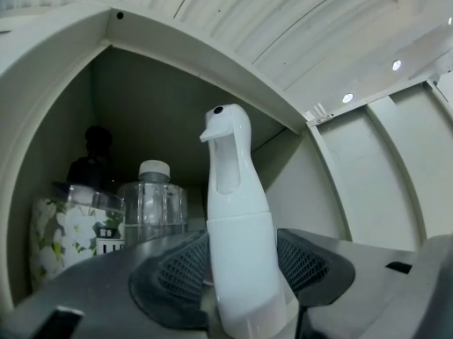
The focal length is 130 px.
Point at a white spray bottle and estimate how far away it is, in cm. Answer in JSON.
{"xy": [249, 291], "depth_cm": 7.0}
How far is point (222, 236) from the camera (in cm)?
8.4
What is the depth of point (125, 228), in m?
0.084
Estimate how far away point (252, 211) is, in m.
0.086
